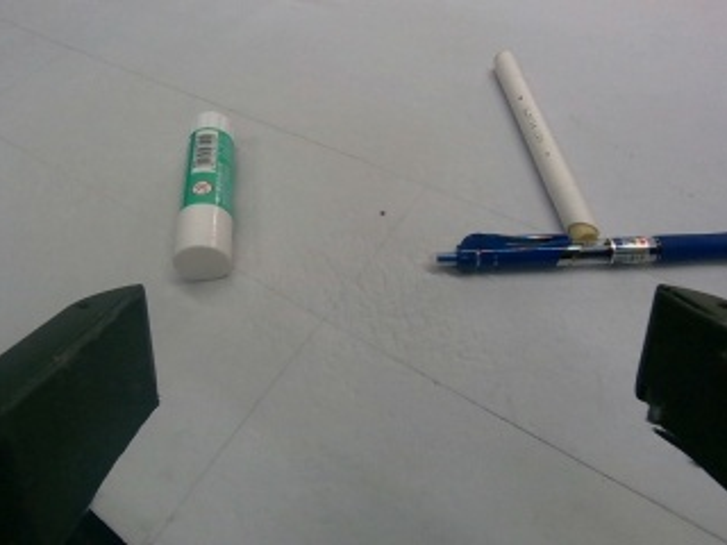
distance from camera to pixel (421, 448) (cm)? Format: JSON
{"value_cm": 18.0}
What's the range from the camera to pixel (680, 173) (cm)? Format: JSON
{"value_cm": 25.0}
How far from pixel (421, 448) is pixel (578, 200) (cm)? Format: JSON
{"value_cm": 13.3}
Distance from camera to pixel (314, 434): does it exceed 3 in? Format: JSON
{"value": true}
